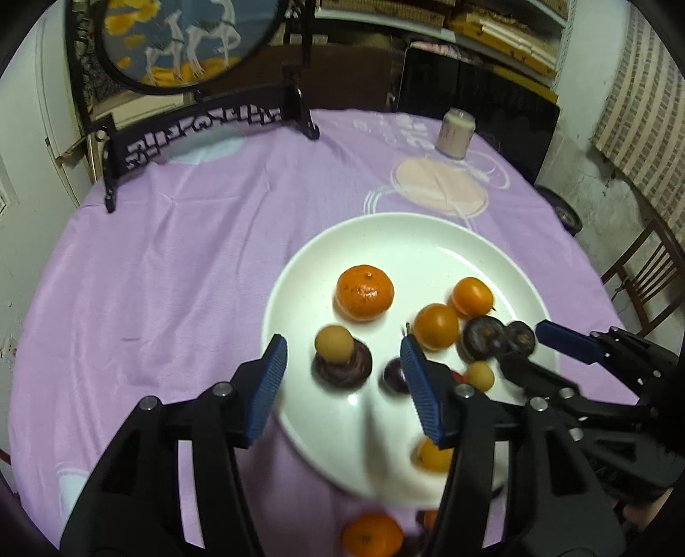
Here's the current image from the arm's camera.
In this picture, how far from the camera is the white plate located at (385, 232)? 0.253 meters or so.
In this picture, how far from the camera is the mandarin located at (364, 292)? 0.189 meters or so.
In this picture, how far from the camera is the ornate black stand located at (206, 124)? 0.355 meters or so.
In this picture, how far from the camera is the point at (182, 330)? 0.185 meters or so.
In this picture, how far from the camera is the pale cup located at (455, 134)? 0.407 meters or so.
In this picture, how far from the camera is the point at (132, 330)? 0.176 meters or so.
